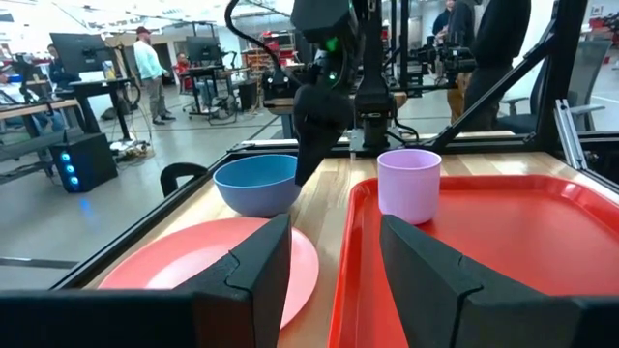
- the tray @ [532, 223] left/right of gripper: Right.
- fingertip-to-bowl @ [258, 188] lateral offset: Left by 89 mm.
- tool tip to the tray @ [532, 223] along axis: 280 mm.
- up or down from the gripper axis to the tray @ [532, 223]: Down.
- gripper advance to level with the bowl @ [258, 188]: 331 mm.
